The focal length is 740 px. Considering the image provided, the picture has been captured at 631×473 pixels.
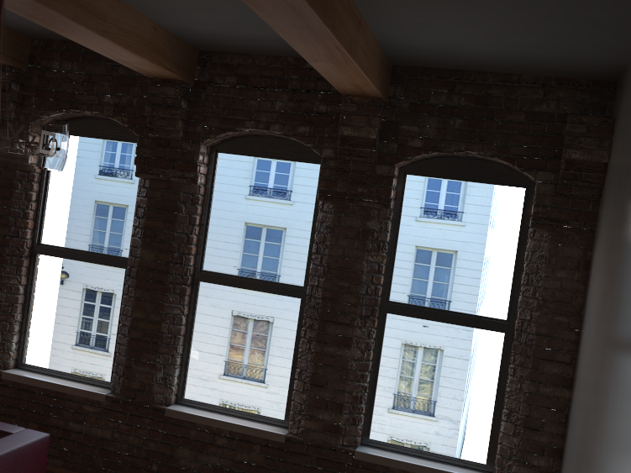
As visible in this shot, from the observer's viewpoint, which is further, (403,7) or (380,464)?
(380,464)

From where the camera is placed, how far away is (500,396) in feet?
16.9

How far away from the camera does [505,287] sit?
520cm

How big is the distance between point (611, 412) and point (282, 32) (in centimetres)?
230

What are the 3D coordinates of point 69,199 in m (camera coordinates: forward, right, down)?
(6.05, -2.03, -0.30)

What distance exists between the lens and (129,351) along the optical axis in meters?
5.68

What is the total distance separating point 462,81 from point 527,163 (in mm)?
706

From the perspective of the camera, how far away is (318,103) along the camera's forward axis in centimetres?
531

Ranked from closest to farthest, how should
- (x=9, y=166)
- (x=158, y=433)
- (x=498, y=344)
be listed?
1. (x=498, y=344)
2. (x=158, y=433)
3. (x=9, y=166)

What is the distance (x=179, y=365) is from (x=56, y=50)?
2.67 m

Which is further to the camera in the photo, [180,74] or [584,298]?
[180,74]

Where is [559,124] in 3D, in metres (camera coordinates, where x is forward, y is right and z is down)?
(4.91, 1.59, -0.73)

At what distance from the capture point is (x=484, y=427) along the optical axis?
17.1ft

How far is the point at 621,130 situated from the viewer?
170 inches

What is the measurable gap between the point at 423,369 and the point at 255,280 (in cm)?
140

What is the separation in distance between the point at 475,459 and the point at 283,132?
267cm

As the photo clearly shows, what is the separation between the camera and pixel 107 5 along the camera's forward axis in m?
4.27

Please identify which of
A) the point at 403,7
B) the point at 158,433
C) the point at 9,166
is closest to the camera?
the point at 403,7

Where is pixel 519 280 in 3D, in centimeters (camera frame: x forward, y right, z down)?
(515, 139, 30)

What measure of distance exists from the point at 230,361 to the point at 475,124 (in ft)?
8.20

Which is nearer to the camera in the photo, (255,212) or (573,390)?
(573,390)

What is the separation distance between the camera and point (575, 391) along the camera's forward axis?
473cm

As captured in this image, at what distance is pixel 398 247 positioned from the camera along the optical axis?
539cm
